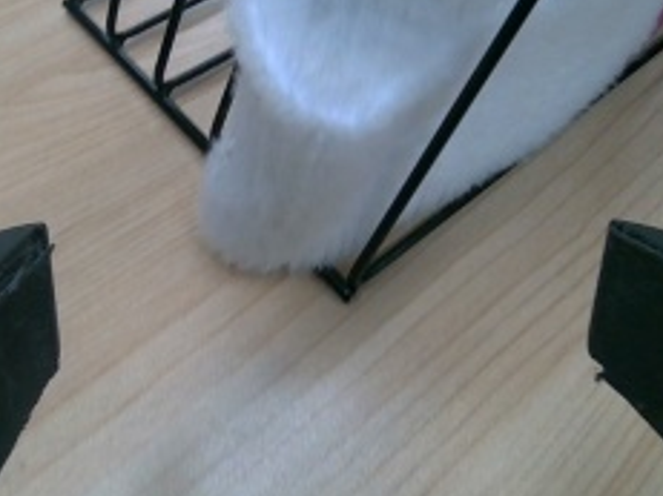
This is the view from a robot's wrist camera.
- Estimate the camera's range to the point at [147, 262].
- 17.8 cm
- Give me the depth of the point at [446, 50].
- 13.1 cm
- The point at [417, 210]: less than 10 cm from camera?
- no
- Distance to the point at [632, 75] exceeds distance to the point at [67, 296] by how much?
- 6.0 cm
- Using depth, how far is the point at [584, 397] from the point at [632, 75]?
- 12.3 cm
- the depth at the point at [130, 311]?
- 17.0 cm
